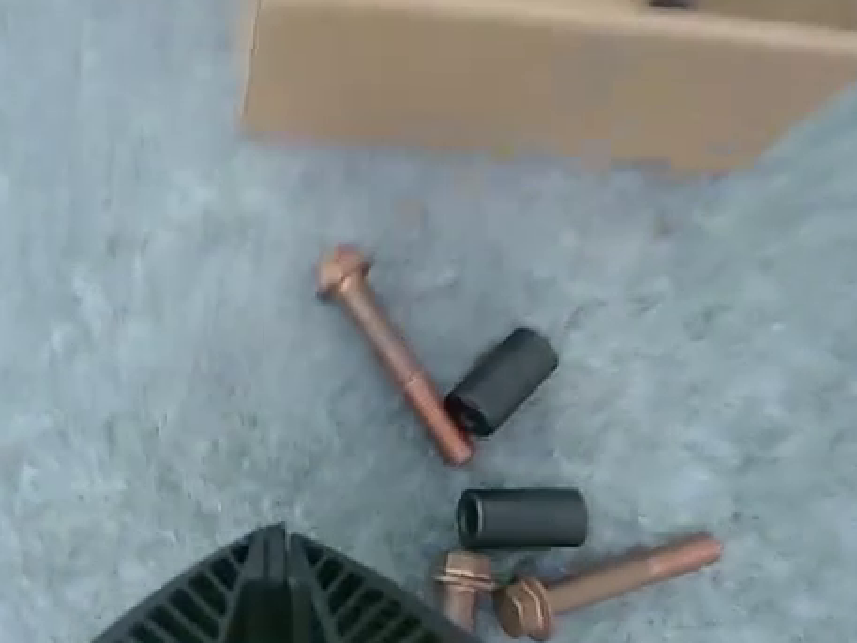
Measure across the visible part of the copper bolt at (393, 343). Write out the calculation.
True span ≈ 7.3 cm
Edges: (327, 256), (471, 446)
Apparent span = √((471 - 327)² + (446 - 256)²) = 238 px
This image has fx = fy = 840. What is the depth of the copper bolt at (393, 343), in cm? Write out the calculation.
Distance from the camera = focal length × true span / apparent span = 840 × 7.3 / 238 = 25.8 cm
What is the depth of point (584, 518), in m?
0.246
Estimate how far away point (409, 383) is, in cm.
25.6
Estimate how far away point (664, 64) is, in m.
0.250
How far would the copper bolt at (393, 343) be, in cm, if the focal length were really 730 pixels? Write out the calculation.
Distance from the camera = focal length × true span / apparent span = 730 × 7.3 / 238 = 22.4 cm
